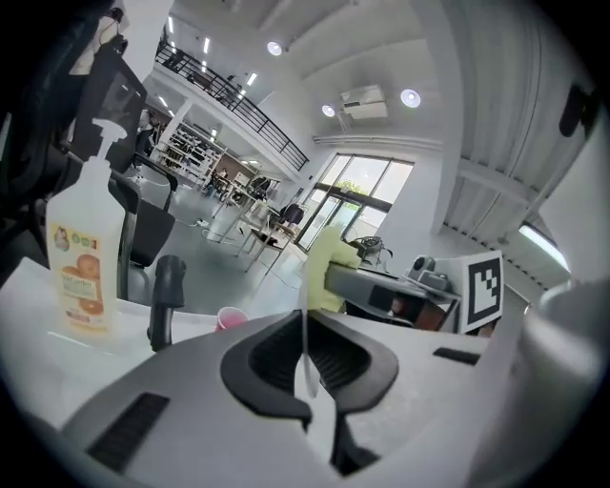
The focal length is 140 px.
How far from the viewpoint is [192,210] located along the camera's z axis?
206.0cm

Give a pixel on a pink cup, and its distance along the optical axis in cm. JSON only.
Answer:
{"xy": [230, 317], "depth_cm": 28.1}

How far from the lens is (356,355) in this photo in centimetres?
5.8

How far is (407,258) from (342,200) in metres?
2.856

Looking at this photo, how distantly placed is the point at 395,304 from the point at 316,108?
22.436ft

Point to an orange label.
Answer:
(81, 262)

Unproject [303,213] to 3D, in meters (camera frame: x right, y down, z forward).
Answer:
(0.037, -1.030, 5.397)

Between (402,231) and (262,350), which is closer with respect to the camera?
(262,350)

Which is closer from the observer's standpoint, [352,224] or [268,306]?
[268,306]

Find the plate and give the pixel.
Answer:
(305, 357)

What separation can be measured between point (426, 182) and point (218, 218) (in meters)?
4.966

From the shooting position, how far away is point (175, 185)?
0.631m

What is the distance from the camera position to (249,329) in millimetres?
73

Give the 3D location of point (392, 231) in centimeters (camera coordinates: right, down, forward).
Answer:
(220.1, -24.4, 320.1)

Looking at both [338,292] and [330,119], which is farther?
[330,119]

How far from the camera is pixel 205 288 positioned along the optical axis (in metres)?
0.958

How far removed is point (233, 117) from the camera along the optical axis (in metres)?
3.628

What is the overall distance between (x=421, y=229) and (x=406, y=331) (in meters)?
3.835

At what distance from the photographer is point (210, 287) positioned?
1.002m

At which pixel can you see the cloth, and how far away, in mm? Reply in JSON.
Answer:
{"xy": [324, 268], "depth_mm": 138}

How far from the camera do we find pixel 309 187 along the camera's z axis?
5623mm
